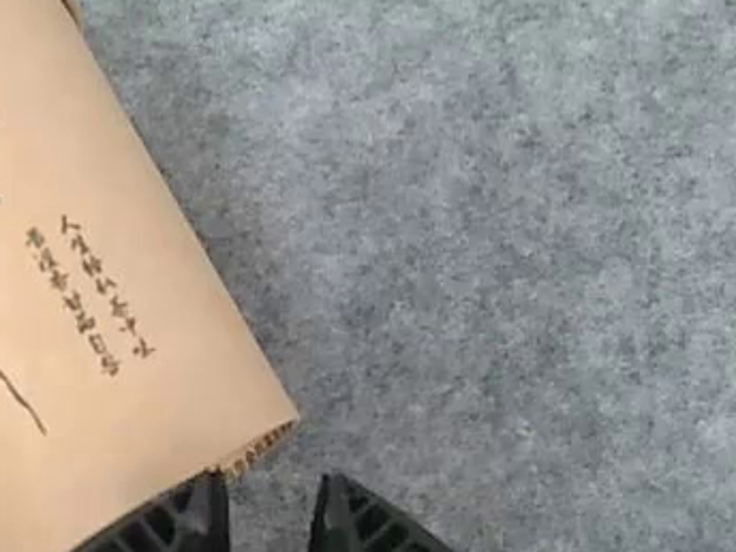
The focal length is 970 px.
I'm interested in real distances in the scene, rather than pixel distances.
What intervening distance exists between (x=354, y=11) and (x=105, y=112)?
82 millimetres

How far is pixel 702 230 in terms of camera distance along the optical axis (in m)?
0.203

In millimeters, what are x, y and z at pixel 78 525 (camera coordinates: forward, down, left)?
(126, 34, 39)

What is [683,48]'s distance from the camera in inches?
8.48

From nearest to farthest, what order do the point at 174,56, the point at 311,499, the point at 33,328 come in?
the point at 33,328, the point at 311,499, the point at 174,56

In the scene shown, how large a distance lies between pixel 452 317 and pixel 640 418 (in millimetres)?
40

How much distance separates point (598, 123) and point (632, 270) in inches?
1.28

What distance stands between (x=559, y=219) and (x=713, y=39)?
5.3 cm

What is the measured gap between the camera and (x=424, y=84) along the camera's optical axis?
0.689ft

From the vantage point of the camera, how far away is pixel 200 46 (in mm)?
211

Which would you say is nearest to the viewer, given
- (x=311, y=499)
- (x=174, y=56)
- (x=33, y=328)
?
(x=33, y=328)

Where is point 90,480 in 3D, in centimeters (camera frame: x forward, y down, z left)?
(12.6, 2.7, 3.7)

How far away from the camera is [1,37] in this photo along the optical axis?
139mm

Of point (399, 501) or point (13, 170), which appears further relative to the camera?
point (399, 501)

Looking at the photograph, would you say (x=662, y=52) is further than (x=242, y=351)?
Yes

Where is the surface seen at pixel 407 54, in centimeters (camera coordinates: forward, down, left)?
(21.2, -4.7, -0.8)

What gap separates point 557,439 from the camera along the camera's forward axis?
0.185 m

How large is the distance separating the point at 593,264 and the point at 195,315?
0.091 metres

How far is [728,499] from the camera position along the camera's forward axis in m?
0.183

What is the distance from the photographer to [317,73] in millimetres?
210

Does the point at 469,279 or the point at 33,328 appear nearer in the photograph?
the point at 33,328

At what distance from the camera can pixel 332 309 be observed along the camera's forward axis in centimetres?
19.1

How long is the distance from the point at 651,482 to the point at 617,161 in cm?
6.5
